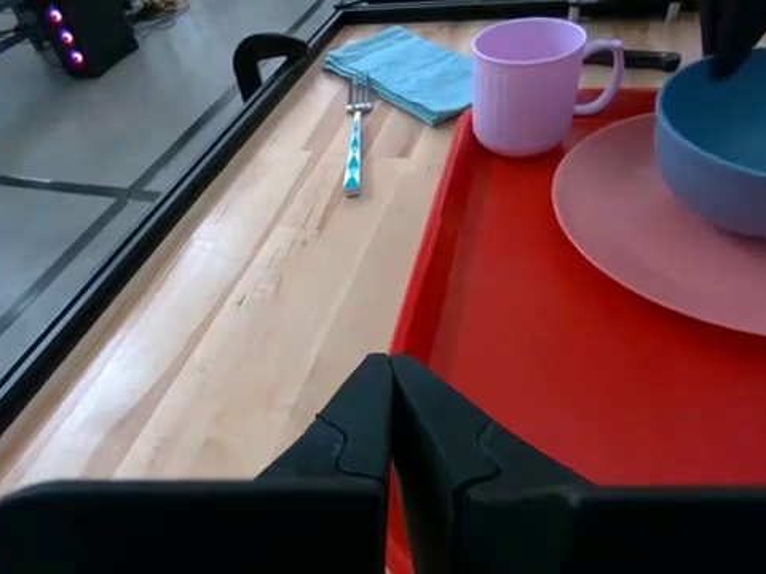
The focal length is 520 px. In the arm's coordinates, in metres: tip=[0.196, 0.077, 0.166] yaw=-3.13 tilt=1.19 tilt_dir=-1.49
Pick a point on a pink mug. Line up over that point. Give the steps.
Pink mug: at (533, 83)
Spot straight below the gripper: below the picture
Error right in the picture ≈ 0.122 m
Error up in the picture ≈ 0.335 m
Picture right, in the arm's axes = (cos(yaw), sin(yaw)) = (cos(-3.13), sin(-3.13)) = (-1.000, -0.012)
Picture up, in the arm's axes = (-sin(yaw), cos(yaw)) = (0.012, -1.000)
Move = error right × picture right + error up × picture up = 0.122 × (-1.000, -0.012) + 0.335 × (0.012, -1.000) = (-0.118, -0.336) m
Target = tip + move = (0.196, 0.077) + (-0.118, -0.336) = (0.078, -0.259) m
Distance to move = √((-0.118)² + (-0.336)²) = 0.356 m
Lined up already (within 0.02 m)? 0.356 ≥ 0.02, so no
